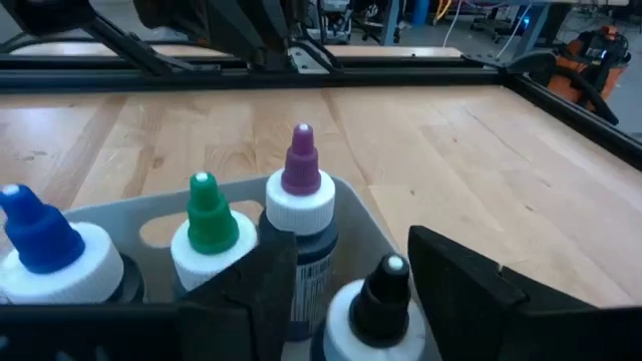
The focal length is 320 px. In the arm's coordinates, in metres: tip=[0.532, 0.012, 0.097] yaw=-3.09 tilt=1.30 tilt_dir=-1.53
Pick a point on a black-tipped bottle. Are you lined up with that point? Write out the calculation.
Black-tipped bottle: pixel (386, 292)
Where the gripper would land if lowered vertically: below the image
Offset right in the image ≈ 0.006 m
Offset up in the image ≈ -0.028 m (measured parallel to the ground, though from here the point appears above the landing spot)
Image right, in the arm's axes = (cos(yaw), sin(yaw)) = (cos(-3.09), sin(-3.09)) = (-0.999, -0.052)
Image up, in the arm's axes = (-sin(yaw), cos(yaw)) = (0.052, -0.999)
Move = offset right * image right + offset up * image up = 0.006 * (-0.999, -0.052) + (-0.028) * (0.052, -0.999) = (-0.007, 0.028) m
Target = tip + move = (0.532, 0.012) + (-0.007, 0.028) = (0.525, 0.040) m
Length of the move = sqrt((-0.007)^2 + 0.028^2) = 0.029 m
Lined up (within 0.02 m)? 0.029 >= 0.02, so no
